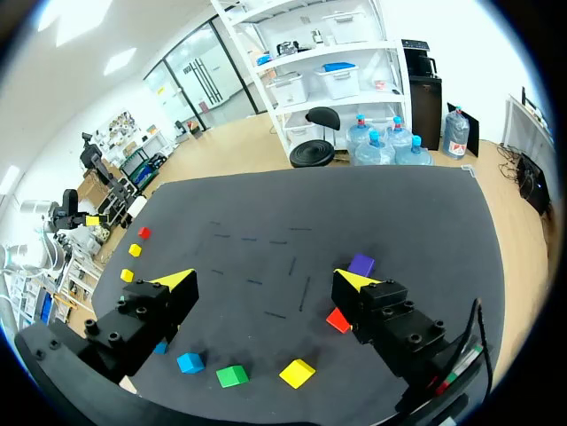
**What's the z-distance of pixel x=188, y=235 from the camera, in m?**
It's about 0.462 m away.

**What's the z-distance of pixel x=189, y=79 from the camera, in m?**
It's about 2.793 m away.

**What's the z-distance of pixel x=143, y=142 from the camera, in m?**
It's about 3.296 m away.

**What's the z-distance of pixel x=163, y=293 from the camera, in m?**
It's about 0.070 m away.

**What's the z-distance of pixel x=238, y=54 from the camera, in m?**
It's about 2.305 m away.

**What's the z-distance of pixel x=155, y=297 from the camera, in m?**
It's about 0.062 m away.

